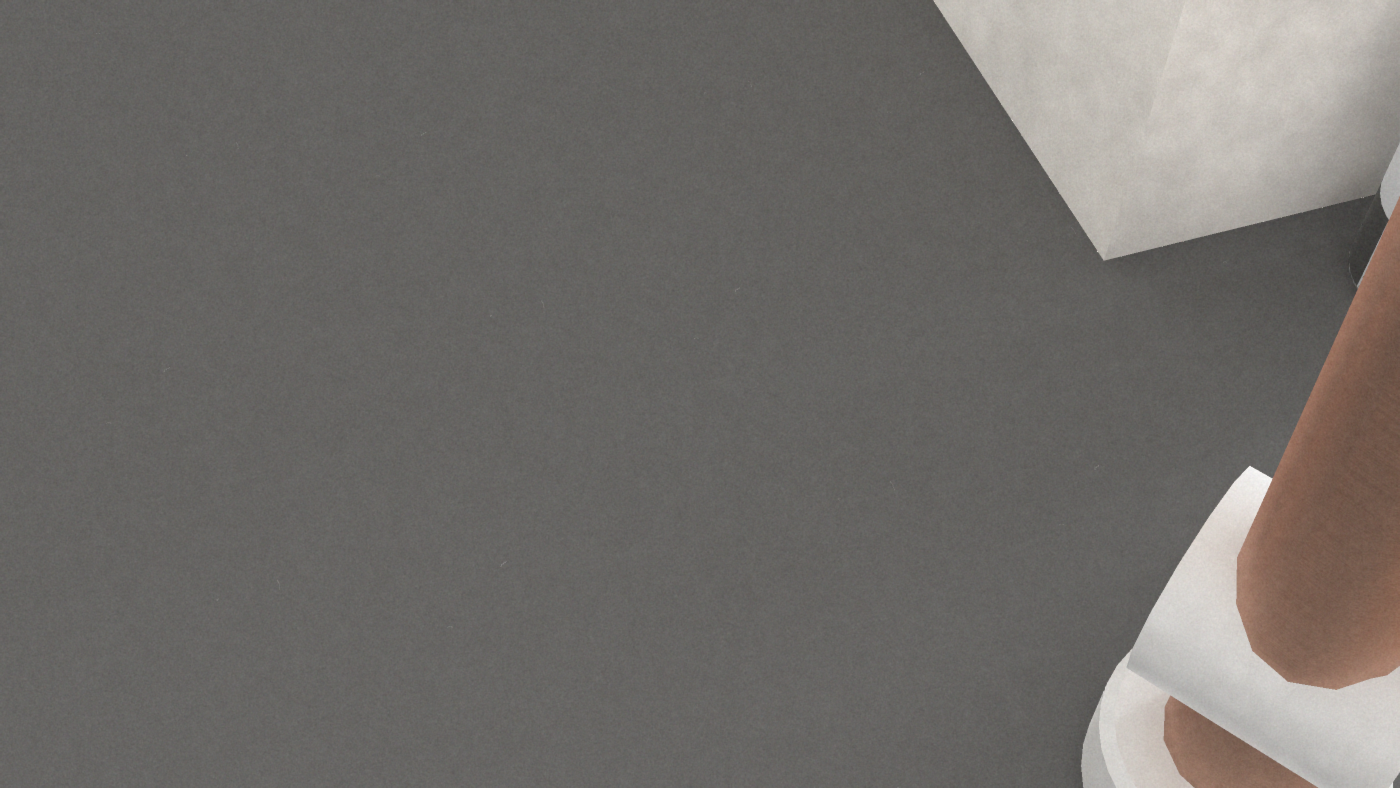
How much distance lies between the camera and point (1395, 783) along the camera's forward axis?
23.32 inches

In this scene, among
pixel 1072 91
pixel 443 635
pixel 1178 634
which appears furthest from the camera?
pixel 1072 91

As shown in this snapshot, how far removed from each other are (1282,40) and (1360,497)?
30.6 cm

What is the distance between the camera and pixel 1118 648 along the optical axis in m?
0.620

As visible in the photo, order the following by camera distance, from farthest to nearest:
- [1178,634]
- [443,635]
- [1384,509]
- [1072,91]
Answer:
1. [1072,91]
2. [443,635]
3. [1178,634]
4. [1384,509]

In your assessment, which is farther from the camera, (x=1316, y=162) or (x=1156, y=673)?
(x=1316, y=162)

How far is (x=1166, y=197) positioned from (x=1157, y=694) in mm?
229

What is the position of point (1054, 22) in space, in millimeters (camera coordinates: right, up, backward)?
(142, 149, -726)

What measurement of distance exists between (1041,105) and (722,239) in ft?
0.480

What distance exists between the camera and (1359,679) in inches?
18.67

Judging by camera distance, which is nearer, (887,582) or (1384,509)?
(1384,509)

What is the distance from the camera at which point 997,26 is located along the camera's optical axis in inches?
30.53

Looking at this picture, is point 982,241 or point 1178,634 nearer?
point 1178,634

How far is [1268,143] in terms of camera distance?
71.1cm

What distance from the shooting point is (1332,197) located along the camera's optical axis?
75.5cm

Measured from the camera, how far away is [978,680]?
2.001 feet

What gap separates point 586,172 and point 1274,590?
378 mm

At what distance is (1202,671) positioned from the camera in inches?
19.60

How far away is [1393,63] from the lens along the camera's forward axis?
0.699m

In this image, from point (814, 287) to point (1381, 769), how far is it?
310mm

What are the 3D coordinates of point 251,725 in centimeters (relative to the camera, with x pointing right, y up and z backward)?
(-14.6, -10.8, -58.9)

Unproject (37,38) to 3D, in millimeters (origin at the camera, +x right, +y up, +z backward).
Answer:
(-289, 155, -792)

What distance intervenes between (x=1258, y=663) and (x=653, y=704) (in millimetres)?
202
